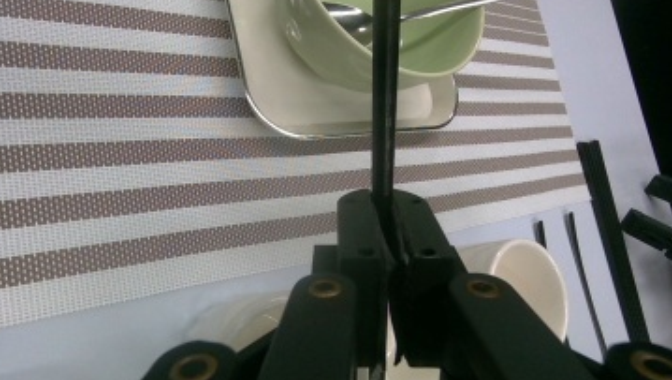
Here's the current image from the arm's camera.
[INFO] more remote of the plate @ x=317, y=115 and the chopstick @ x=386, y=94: plate
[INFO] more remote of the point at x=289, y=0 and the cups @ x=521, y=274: cups @ x=521, y=274
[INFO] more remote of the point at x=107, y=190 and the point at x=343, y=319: point at x=107, y=190
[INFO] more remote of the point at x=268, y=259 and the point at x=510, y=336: point at x=268, y=259
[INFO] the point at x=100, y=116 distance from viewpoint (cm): 18
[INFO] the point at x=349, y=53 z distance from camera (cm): 19
